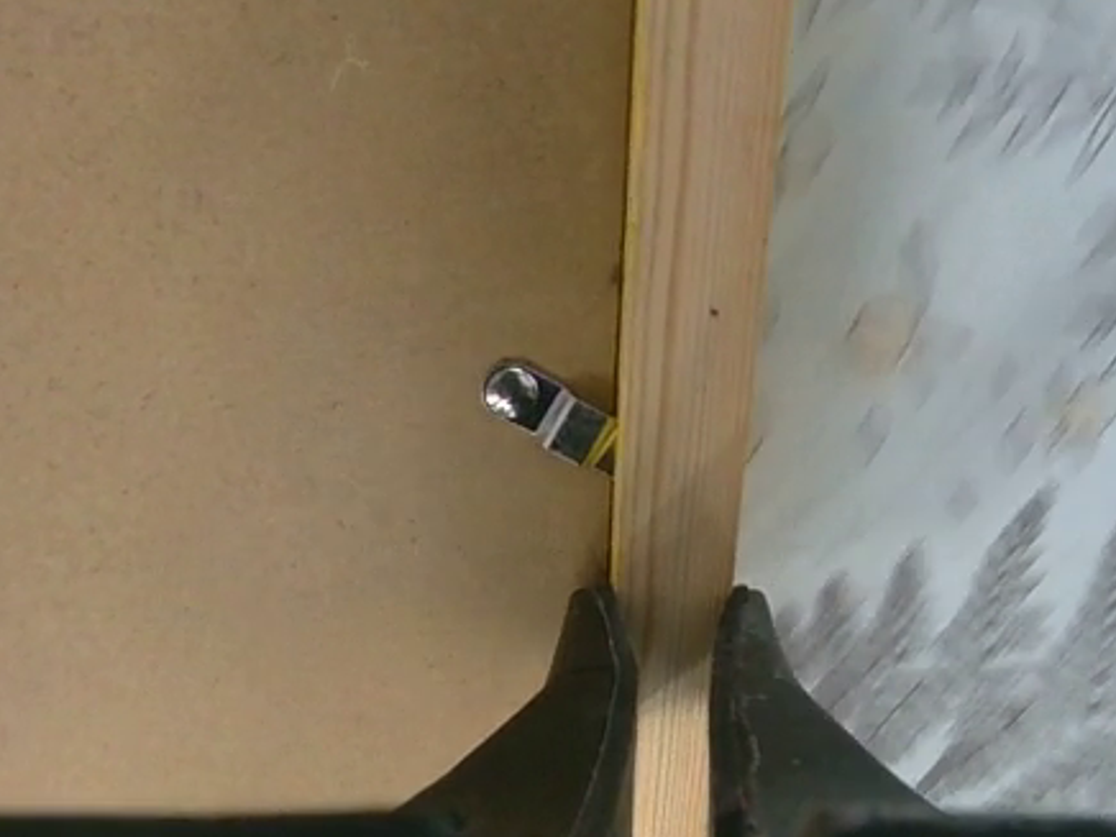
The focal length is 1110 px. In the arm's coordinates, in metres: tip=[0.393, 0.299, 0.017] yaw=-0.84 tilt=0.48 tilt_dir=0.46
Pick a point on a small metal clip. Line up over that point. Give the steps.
Small metal clip: pixel (531, 400)
Spot straight below the gripper: (662, 559)
Offset right in the image ≈ -0.017 m
Offset up in the image ≈ 0.026 m
Image right, in the arm's axes = (cos(yaw), sin(yaw)) = (cos(-0.84), sin(-0.84)) = (0.667, -0.745)
Image up, in the arm's axes = (-sin(yaw), cos(yaw)) = (0.745, 0.667)
Move = offset right * image right + offset up * image up = -0.017 * (0.667, -0.745) + 0.026 * (0.745, 0.667) = (0.008, 0.030) m
New position = tip + move = (0.393, 0.299) + (0.008, 0.030) = (0.401, 0.329) m
Length of the move = sqrt(0.008^2 + 0.030^2) = 0.031 m
Lined up to begin with (within 0.02 m)? 0.031 >= 0.02, so no
